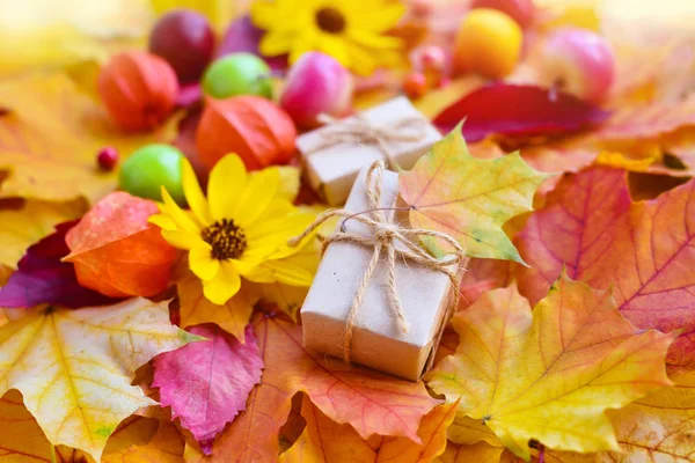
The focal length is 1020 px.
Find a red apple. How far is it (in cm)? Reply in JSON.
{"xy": [316, 89], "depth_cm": 41.4}
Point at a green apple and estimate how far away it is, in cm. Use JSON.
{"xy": [238, 76], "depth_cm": 42.5}
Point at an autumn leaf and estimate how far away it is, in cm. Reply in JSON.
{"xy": [549, 367], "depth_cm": 32.8}
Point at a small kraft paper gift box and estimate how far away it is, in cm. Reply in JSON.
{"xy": [380, 284], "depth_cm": 32.9}
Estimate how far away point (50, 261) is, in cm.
36.3
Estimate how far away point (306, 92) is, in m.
0.41
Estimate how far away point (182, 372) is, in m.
0.34
